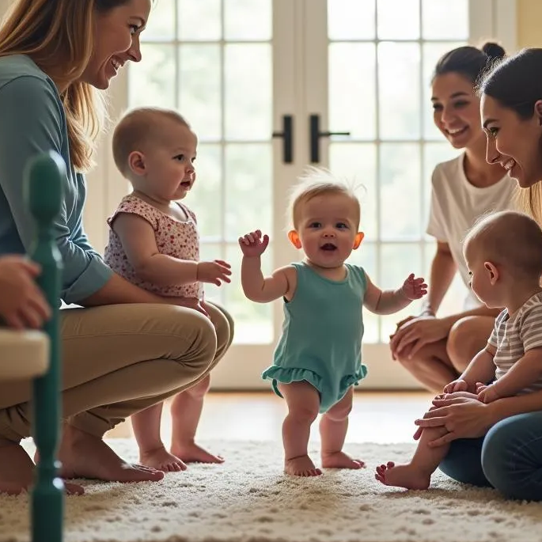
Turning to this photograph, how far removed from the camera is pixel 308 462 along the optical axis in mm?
2389

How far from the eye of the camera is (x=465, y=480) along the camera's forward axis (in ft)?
7.29

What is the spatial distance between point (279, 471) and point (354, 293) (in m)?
0.46

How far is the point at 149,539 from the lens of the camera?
1.72 metres

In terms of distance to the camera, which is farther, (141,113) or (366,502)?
(141,113)

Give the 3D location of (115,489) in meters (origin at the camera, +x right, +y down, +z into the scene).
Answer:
(-0.32, 0.45, 2.17)

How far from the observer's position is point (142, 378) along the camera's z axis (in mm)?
2237

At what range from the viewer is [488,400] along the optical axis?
213 cm

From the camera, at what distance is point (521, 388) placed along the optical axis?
6.90 feet

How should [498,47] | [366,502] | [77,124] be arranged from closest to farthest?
[366,502]
[77,124]
[498,47]

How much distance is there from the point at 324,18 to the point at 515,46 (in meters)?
0.86

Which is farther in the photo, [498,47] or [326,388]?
[498,47]

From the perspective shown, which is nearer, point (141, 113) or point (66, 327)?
point (66, 327)

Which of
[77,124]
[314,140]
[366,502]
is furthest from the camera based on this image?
[314,140]

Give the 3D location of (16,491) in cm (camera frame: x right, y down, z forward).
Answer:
(-51, 44, 213)

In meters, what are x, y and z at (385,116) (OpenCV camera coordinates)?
(0.52, -0.69, 4.71)

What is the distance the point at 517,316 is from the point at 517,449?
31 centimetres

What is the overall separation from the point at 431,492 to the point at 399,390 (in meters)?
2.50

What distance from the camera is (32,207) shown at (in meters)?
1.47

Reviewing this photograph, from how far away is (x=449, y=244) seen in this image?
10.5 feet

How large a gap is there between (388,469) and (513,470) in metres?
0.30

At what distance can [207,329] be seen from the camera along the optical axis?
226 cm

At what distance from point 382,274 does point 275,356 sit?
7.57 feet
